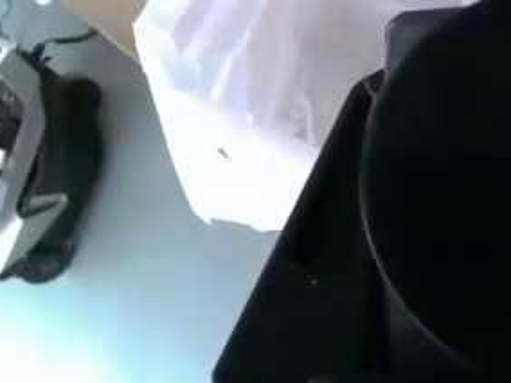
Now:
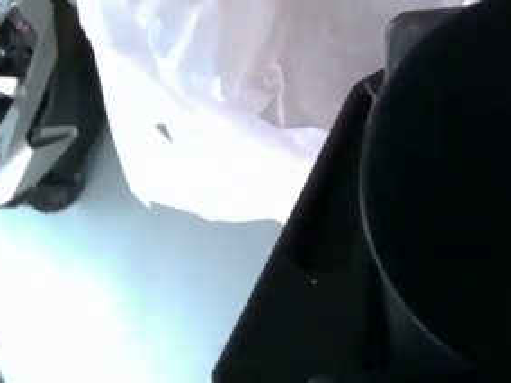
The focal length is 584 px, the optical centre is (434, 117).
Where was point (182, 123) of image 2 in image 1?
[237, 146]
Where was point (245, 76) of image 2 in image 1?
[275, 111]
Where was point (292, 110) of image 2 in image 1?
[319, 136]
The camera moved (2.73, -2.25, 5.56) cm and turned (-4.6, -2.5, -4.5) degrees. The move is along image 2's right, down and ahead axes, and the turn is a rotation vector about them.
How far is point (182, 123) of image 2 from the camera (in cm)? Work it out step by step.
Match in image 1: (237, 146)
Lens distortion: small
With the camera's turn undone = (237, 146) rotated by (4.6, 2.5, 4.5) degrees = (265, 85)
Disparity in x = 265 − 182 = 83 px
Pixels from centre = 265 − 434 = -169 px
Depth = (focal length × move right − pixels from centre × move ahead) / disparity = (584 × 2.73 − (-169) × 5.56) / 83 = (1594.32 − (-939.64)) / 83 = 2533.96 / 83 = 30.5 cm
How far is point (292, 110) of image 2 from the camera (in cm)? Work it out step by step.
Match in image 1: (319, 136)
Lens distortion: small
With the camera's turn undone = (319, 136) rotated by (4.6, 2.5, 4.5) degrees = (346, 81)
Disparity in x = 346 − 292 = 54 px
Pixels from centre = 346 − 434 = -88 px
Depth = (focal length × move right − pixels from centre × move ahead) / disparity = (584 × 2.73 − (-88) × 5.56) / 54 = (1594.32 − (-489.28)) / 54 = 2083.6 / 54 = 38.6 cm
